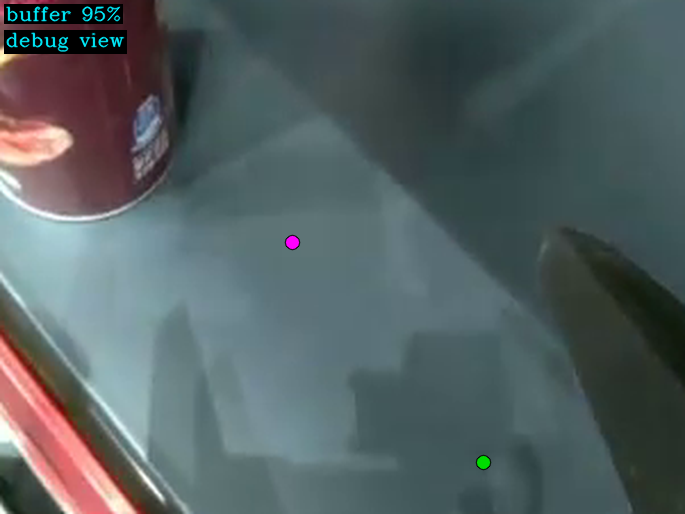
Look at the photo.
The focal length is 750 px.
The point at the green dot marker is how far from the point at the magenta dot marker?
about 92 mm
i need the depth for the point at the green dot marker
about 239 mm
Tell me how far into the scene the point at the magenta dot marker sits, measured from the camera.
about 252 mm
